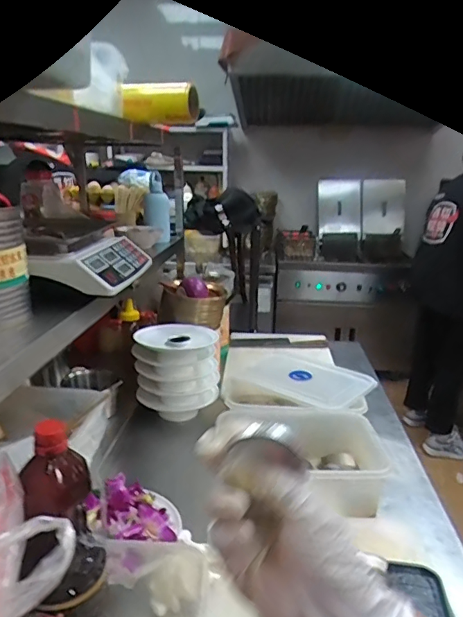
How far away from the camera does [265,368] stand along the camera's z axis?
1.288 metres

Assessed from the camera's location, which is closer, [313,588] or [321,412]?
[313,588]

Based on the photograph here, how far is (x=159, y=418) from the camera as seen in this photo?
3.946 ft

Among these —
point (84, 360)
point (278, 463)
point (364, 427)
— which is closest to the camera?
point (278, 463)

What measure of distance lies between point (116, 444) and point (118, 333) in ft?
1.642

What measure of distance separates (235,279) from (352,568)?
191.3cm

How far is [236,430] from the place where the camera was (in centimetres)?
31.8

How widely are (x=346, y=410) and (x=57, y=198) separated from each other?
3.098ft

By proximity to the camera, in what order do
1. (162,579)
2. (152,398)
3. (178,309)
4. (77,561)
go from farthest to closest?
1. (178,309)
2. (152,398)
3. (162,579)
4. (77,561)

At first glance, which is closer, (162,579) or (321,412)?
(162,579)

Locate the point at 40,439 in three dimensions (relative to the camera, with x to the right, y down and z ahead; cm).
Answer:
(-20.3, 13.9, 52.6)

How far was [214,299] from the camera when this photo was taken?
139.9 cm

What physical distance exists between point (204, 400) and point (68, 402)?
37.0cm

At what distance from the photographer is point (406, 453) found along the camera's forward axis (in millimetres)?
1123

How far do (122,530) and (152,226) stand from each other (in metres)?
0.966

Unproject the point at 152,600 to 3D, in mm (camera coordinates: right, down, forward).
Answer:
(-110, 407, 692)

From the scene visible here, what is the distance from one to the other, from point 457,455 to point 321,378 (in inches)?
67.49

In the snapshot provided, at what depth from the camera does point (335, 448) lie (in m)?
1.051

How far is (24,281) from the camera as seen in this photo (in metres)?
0.771

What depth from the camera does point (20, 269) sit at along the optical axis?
2.424ft

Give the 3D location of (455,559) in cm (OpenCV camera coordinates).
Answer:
(36.0, 40.5, 79.9)

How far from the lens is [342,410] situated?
105.3 centimetres

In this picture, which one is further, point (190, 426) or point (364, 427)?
point (190, 426)
